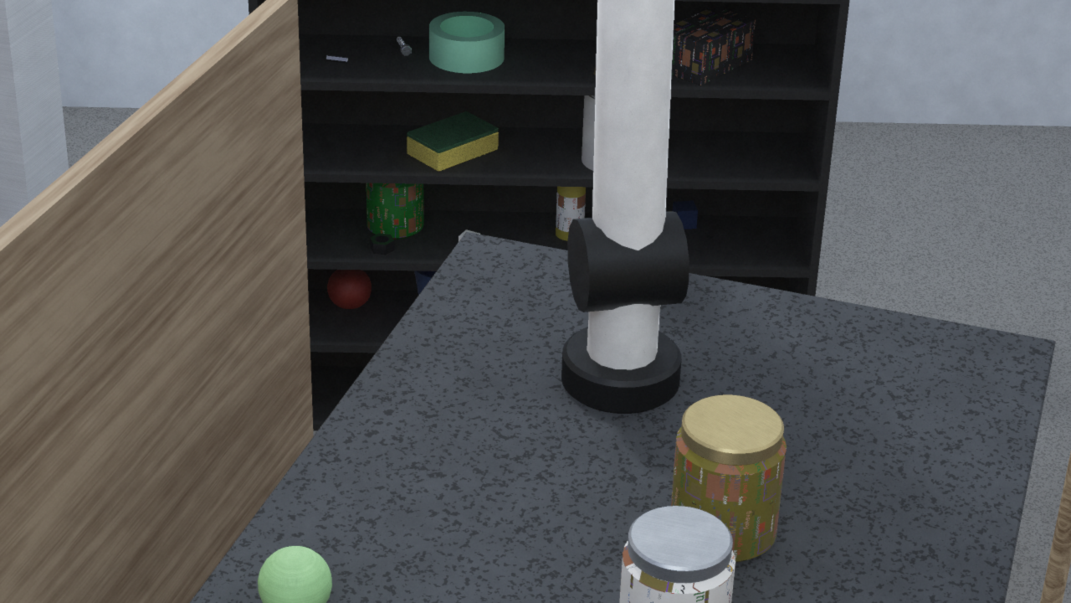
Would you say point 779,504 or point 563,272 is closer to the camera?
point 779,504

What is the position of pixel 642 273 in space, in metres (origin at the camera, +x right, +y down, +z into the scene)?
(0.093, -0.024, 1.731)

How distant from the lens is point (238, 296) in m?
2.009

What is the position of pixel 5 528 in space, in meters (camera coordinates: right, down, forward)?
(-0.435, 0.186, 1.636)

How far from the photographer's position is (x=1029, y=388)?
184.6cm

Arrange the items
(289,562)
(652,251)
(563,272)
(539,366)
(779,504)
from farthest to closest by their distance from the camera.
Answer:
(563,272), (539,366), (652,251), (779,504), (289,562)

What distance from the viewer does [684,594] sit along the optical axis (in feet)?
4.681

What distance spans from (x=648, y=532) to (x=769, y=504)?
172mm

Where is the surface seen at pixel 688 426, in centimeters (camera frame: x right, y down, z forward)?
(12.1, 9.9, 158.0)

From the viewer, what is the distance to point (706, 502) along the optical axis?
158.0cm

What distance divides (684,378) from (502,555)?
1.032ft

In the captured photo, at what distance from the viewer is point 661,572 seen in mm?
1425

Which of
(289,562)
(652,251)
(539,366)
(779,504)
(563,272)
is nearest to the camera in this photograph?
(289,562)

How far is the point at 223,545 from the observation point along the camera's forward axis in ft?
6.865

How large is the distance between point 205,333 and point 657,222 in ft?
1.610

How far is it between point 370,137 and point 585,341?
1.186m

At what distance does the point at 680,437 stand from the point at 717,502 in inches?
2.39

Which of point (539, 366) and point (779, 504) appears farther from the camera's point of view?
point (539, 366)

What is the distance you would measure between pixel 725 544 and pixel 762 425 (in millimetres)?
166

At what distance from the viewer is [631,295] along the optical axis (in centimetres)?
174.1

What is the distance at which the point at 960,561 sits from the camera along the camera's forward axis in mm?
1623

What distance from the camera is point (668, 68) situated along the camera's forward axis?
1.672 metres
